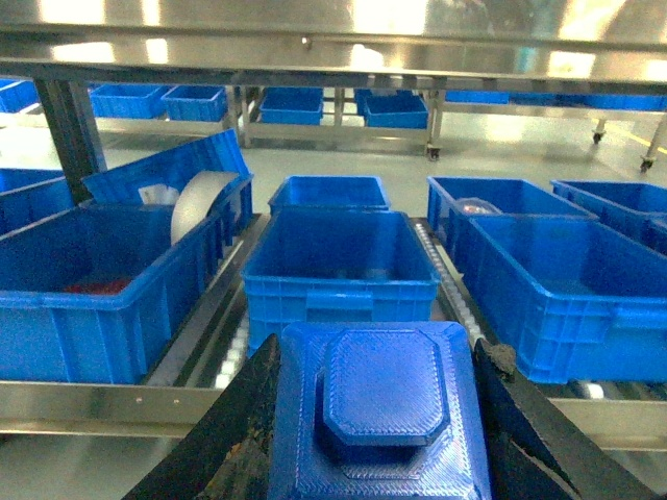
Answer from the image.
how far away is the point at <87, 106> from the camera in this shot
[m] Leave out the unit.
Answer:
1.144
What's the straight distance from the point at <579, 374> over to the point at <172, 293>? [m] Leave out the unit.
Answer:
0.709
Find the depth of the point at <626, 334>. [m] Leave out the unit.
Answer:
0.652
How far do you reckon the point at <545, 404> is from the point at <87, 106>? [m] Leave out the unit.
Answer:
1.375
Next: the point at <172, 293> or the point at <60, 122>, which is closer to the camera?
Answer:
point at <172, 293>
